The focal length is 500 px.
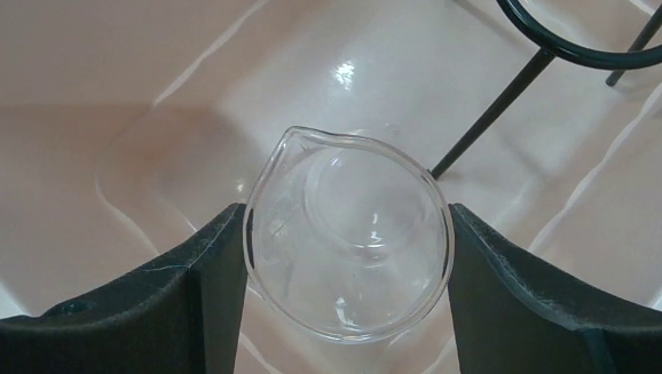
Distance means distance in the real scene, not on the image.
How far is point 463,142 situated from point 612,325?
6.91 inches

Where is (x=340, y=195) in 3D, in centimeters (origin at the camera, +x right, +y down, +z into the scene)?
(0.3, 0.2, 14.7)

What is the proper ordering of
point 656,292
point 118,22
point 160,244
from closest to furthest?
point 656,292, point 118,22, point 160,244

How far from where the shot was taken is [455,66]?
0.931 ft

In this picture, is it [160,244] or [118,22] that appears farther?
[160,244]

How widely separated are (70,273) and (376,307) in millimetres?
106

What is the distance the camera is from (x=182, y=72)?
0.834ft

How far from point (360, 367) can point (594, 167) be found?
0.155 metres

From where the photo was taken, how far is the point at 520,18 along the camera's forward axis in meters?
0.152

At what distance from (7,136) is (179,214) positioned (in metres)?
0.107

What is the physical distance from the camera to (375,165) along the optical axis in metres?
0.143

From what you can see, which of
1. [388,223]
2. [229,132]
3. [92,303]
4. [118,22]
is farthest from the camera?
[229,132]

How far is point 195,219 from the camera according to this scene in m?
0.279

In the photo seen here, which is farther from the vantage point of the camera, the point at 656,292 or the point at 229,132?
the point at 229,132

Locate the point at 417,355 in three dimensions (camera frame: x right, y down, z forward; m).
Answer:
(0.045, 0.086, 0.258)

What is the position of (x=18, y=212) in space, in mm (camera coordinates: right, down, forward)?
(-106, 8, 173)

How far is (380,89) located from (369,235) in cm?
15.7

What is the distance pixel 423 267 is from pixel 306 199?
3.9 centimetres

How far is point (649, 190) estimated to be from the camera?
0.162 m

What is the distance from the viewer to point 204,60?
0.861 feet

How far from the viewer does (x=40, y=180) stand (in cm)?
19.7

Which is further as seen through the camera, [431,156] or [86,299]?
[431,156]

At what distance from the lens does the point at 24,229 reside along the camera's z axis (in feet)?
0.555
